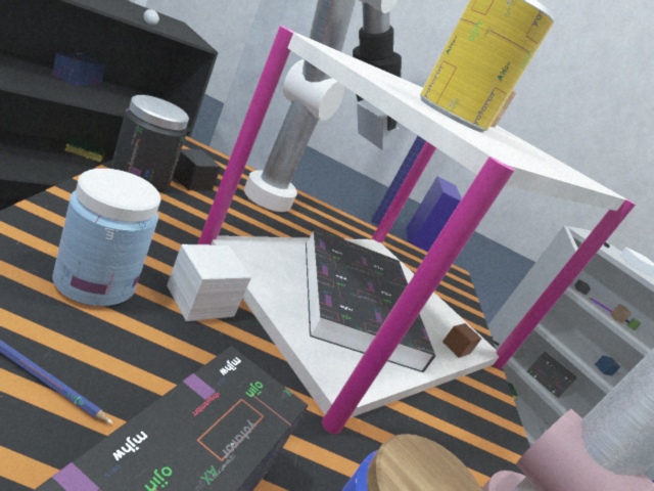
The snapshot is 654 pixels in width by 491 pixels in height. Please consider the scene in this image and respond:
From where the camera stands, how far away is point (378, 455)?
262 mm

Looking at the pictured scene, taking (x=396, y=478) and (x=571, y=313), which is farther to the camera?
(x=571, y=313)

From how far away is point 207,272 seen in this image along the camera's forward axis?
0.441 meters

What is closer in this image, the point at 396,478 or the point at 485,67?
the point at 396,478

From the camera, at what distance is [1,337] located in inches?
13.86

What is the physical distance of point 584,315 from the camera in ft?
5.171

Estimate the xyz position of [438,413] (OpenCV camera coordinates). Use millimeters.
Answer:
(120, 181, 503)

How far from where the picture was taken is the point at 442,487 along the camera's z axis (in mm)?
261

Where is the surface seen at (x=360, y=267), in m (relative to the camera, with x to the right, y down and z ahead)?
(0.044, 0.029, 0.617)

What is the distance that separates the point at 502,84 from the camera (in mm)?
408

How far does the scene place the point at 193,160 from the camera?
67.8cm

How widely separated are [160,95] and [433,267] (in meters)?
1.589

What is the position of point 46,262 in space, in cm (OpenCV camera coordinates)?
(-26.2, 1.6, 43.8)

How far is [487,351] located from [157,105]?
54.7 centimetres

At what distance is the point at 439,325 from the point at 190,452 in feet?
1.461

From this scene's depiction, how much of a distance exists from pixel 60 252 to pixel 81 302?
4.6 centimetres

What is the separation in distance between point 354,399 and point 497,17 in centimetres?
33.9

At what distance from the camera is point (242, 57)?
212.6 cm

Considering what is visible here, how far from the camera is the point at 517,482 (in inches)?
16.24

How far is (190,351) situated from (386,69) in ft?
2.096

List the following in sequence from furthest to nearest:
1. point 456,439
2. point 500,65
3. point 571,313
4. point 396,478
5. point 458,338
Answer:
1. point 571,313
2. point 458,338
3. point 456,439
4. point 500,65
5. point 396,478

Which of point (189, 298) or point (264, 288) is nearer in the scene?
point (189, 298)

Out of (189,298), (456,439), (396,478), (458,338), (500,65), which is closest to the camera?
(396,478)
